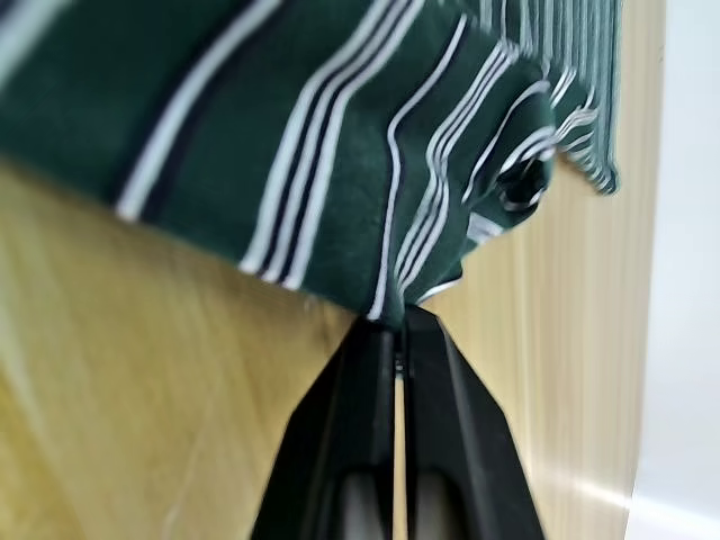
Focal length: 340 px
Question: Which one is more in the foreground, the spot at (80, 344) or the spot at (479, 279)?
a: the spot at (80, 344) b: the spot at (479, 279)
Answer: a: the spot at (80, 344)

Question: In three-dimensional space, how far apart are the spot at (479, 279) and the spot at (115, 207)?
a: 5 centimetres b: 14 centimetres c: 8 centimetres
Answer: b: 14 centimetres

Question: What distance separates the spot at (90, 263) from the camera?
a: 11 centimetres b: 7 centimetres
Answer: b: 7 centimetres

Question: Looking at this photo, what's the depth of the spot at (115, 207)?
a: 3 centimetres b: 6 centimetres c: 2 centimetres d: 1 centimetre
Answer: b: 6 centimetres

